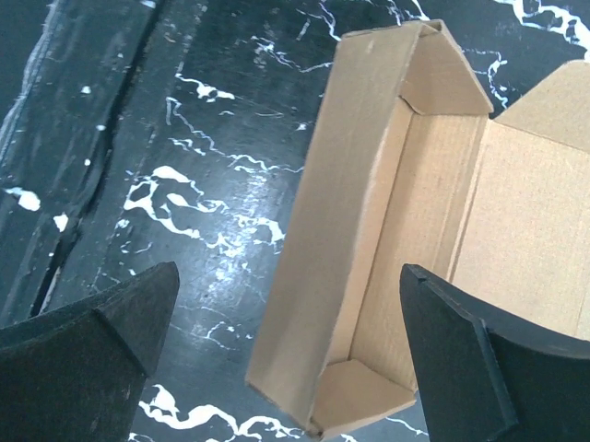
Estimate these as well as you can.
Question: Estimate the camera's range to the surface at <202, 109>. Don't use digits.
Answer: twenty-eight centimetres

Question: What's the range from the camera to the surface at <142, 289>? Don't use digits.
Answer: twelve centimetres

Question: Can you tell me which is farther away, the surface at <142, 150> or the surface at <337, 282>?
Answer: the surface at <142, 150>

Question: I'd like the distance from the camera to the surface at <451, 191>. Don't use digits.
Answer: twenty-five centimetres

